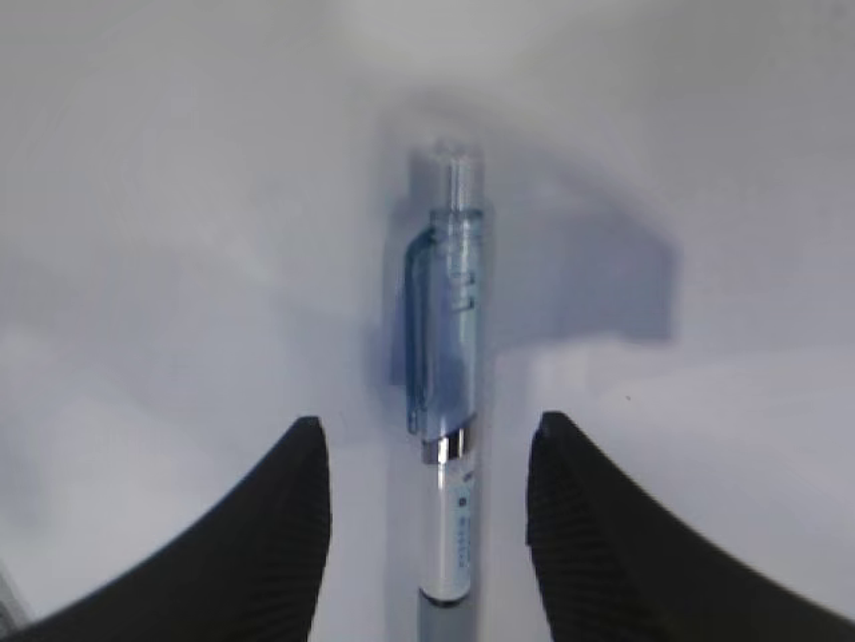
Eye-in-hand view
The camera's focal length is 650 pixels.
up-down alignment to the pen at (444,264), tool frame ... 1.0 in up
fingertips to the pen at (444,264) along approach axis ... 0.8 in
